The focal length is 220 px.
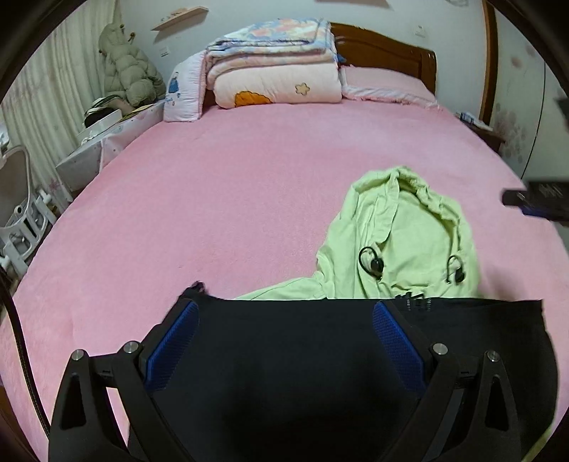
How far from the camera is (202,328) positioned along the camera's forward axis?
0.224 meters

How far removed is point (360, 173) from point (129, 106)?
4.983ft

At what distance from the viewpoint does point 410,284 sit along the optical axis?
0.785 feet

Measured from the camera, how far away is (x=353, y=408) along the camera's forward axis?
149 mm

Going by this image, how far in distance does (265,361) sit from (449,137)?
3.159ft

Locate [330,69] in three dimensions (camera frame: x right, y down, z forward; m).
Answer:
(0.210, -0.768, 0.739)

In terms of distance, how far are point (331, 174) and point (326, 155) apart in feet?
0.307

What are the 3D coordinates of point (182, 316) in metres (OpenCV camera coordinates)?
(-0.047, 0.035, 0.090)

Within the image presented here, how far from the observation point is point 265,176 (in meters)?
0.455

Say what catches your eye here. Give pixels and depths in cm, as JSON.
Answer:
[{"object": "pink bed", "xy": [213, 198], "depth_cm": 42.1}, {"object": "stacked quilts", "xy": [274, 64], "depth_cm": 75.2}]

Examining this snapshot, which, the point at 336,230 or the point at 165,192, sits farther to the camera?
the point at 165,192

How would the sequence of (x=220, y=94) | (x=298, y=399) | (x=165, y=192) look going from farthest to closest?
1. (x=220, y=94)
2. (x=165, y=192)
3. (x=298, y=399)

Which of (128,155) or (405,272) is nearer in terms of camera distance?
(405,272)

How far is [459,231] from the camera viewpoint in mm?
260

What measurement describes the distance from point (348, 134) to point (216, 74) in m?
0.746

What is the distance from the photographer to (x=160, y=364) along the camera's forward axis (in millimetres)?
64

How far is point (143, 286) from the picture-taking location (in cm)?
29.2

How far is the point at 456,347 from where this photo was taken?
167 mm
